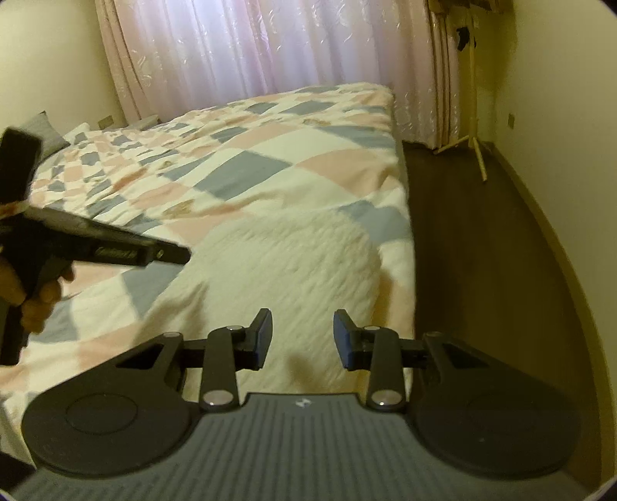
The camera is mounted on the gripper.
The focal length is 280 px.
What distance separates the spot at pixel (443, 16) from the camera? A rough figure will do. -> roughly 1131 millimetres
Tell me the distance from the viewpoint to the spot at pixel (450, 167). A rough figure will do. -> roughly 1564 millimetres
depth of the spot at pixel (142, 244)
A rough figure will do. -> roughly 184 millimetres
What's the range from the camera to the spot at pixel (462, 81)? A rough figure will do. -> roughly 1390 millimetres
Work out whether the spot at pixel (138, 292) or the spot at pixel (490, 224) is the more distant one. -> the spot at pixel (490, 224)
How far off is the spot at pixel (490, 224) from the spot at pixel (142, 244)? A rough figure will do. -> roughly 1402 millimetres
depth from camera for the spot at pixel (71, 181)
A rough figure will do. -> roughly 1029 millimetres
